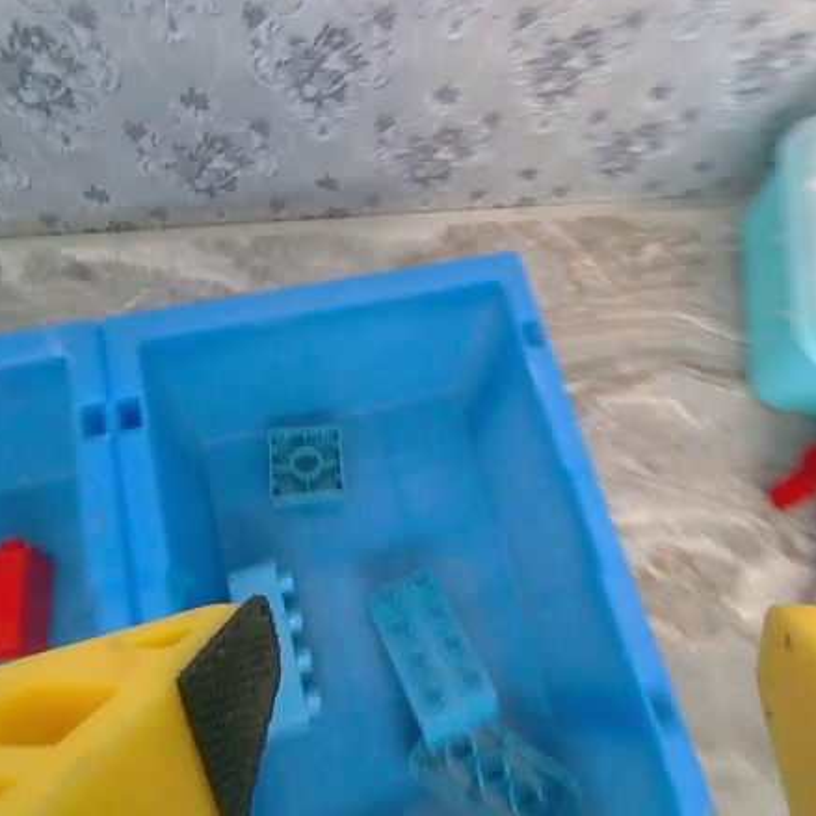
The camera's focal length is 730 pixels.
[INFO] the small blue brick at (441, 671) measured width: 0.031 m
[INFO] the small blue brick at (441, 671) camera depth: 0.288 m
[INFO] length estimate for the small blue brick at (441, 671): 0.064 m
